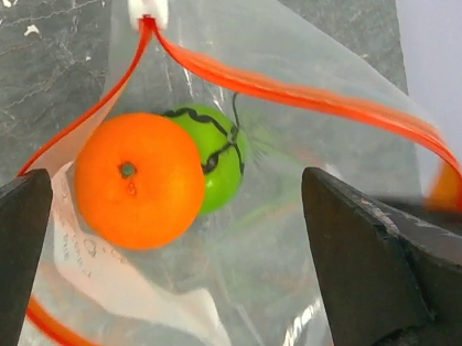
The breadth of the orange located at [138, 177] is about 3.1 inches.
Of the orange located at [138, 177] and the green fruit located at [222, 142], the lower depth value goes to the orange.
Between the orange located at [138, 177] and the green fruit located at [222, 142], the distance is 3.0 inches.
